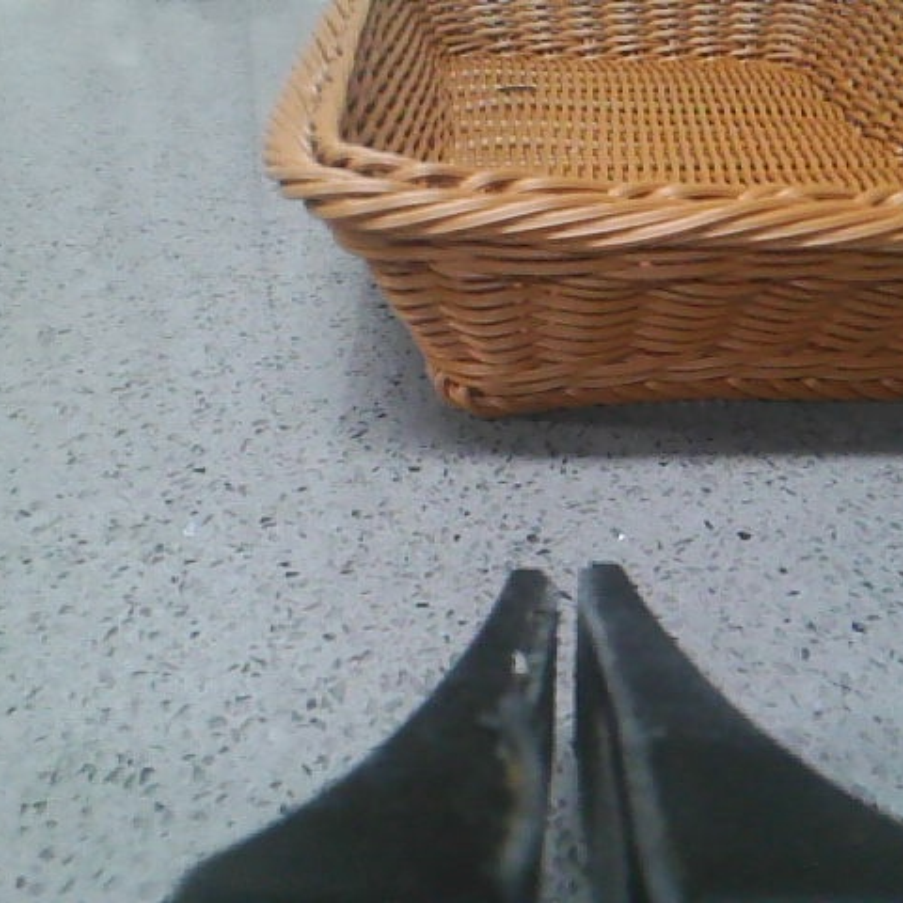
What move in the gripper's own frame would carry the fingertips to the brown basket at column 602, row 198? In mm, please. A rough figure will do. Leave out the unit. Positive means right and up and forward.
[+9, +49, +75]
